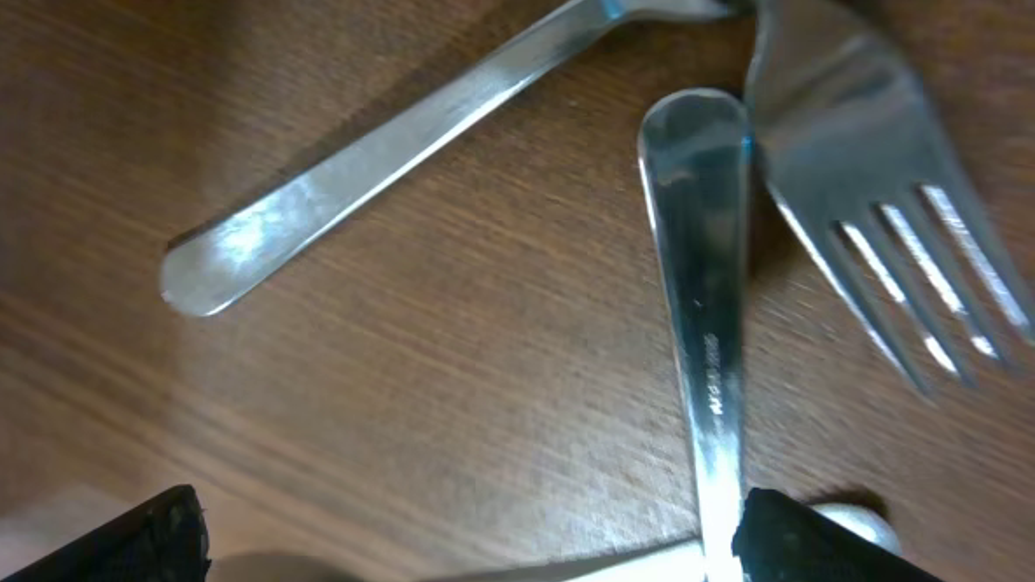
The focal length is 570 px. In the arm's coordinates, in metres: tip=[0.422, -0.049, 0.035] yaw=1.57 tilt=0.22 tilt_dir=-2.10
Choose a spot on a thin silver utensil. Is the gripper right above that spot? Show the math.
Thin silver utensil: pixel (694, 126)
Spot straight below the gripper: (505, 400)
Offset right in the picture ≈ 0.035 m
Offset up in the picture ≈ 0.062 m
Picture right, in the arm's axes = (cos(yaw), sin(yaw)) = (cos(1.57), sin(1.57)) = (0.001, 1.000)
Picture up, in the arm's axes = (-sin(yaw), cos(yaw)) = (-1.000, 0.001)
Move = offset right × picture right + offset up × picture up = 0.035 × (0.001, 1.000) + 0.062 × (-1.000, 0.001) = (-0.062, 0.035) m
Goal = tip + move = (0.422, -0.049) + (-0.062, 0.035) = (0.360, -0.014) m
Distance to move = √((-0.062)² + 0.035²) = 0.071 m
Lined up (within 0.02 m)? 0.071 ≥ 0.02, so no
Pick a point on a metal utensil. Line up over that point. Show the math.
Metal utensil: pixel (236, 252)
Spot straight below the gripper: (505, 400)
Offset right in the picture ≈ -0.066 m
Offset up in the picture ≈ 0.032 m
Picture right, in the arm's axes = (cos(yaw), sin(yaw)) = (cos(1.57), sin(1.57)) = (0.001, 1.000)
Picture up, in the arm's axes = (-sin(yaw), cos(yaw)) = (-1.000, 0.001)
Move = offset right × picture right + offset up × picture up = -0.066 × (0.001, 1.000) + 0.032 × (-1.000, 0.001) = (-0.032, -0.066) m
Goal = tip + move = (0.422, -0.049) + (-0.032, -0.066) = (0.390, -0.115) m
Distance to move = √((-0.032)² + (-0.066)²) = 0.073 m
Lined up before moving (within 0.02 m)? 0.073 ≥ 0.02, so no
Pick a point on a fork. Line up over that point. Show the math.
Fork: pixel (862, 168)
Spot straight below the gripper: (505, 400)
Offset right in the picture ≈ 0.066 m
Offset up in the picture ≈ 0.054 m
Picture right, in the arm's axes = (cos(yaw), sin(yaw)) = (cos(1.57), sin(1.57)) = (0.001, 1.000)
Picture up, in the arm's axes = (-sin(yaw), cos(yaw)) = (-1.000, 0.001)
Move = offset right × picture right + offset up × picture up = 0.066 × (0.001, 1.000) + 0.054 × (-1.000, 0.001) = (-0.054, 0.066) m
Goal = tip + move = (0.422, -0.049) + (-0.054, 0.066) = (0.368, 0.017) m
Distance to move = √((-0.054)² + 0.066²) = 0.085 m
Lined up before moving (within 0.02 m)? 0.085 ≥ 0.02, so no
